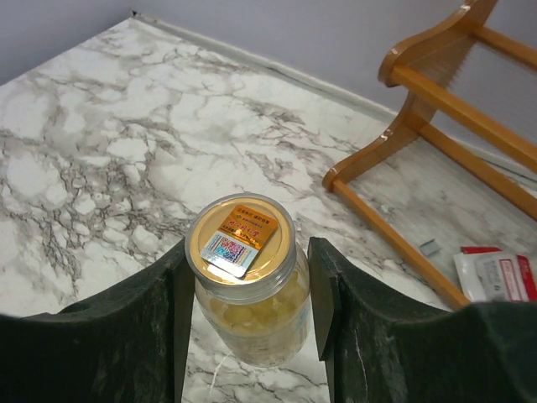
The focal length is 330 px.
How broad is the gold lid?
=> Just about 3.8 centimetres.
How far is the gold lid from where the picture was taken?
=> Looks like 11.1 centimetres.
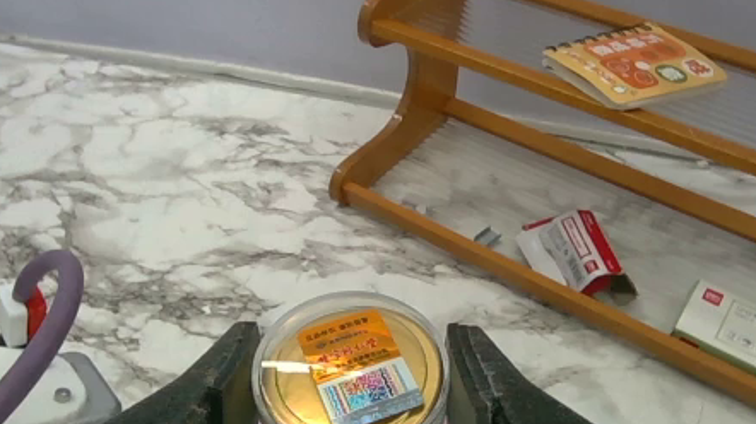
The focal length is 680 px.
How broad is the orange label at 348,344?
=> Just about 1.8 centimetres.
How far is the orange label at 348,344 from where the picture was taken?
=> Looks like 13.9 centimetres.
